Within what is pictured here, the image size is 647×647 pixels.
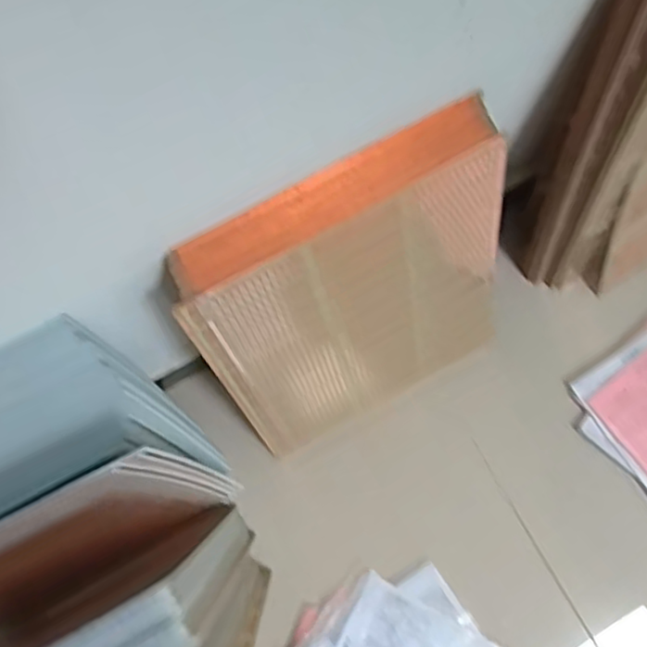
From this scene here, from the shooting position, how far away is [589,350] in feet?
3.221

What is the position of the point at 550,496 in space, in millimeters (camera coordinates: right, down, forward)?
(340, 259, 993)

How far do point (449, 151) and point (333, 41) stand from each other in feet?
0.477

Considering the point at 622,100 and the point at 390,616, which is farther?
the point at 390,616

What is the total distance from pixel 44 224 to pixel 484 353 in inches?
25.82

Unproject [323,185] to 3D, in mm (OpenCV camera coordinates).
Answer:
(0, -126, 608)

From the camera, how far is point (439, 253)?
72.9cm

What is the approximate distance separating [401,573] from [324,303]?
45.5 centimetres

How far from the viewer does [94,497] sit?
58.1cm

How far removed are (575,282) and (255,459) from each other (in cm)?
55.3

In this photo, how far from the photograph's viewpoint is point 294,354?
2.417 ft

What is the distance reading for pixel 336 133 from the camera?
68.1 centimetres

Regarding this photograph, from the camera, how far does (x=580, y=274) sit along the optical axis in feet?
3.249

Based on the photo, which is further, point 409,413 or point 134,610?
point 409,413

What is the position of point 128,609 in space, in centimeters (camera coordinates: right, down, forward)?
(-13.5, 19.7, 45.7)

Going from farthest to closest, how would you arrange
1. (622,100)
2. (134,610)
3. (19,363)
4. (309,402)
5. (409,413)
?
1. (409,413)
2. (309,402)
3. (622,100)
4. (19,363)
5. (134,610)

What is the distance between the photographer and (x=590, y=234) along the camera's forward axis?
890mm

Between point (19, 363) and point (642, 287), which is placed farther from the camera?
point (642, 287)

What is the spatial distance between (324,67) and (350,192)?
0.121 m

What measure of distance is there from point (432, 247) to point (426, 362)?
0.330 m

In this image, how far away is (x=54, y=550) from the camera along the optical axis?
2.240 ft

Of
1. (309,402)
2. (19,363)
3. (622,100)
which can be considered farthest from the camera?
(309,402)

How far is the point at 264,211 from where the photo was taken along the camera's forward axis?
0.603 meters
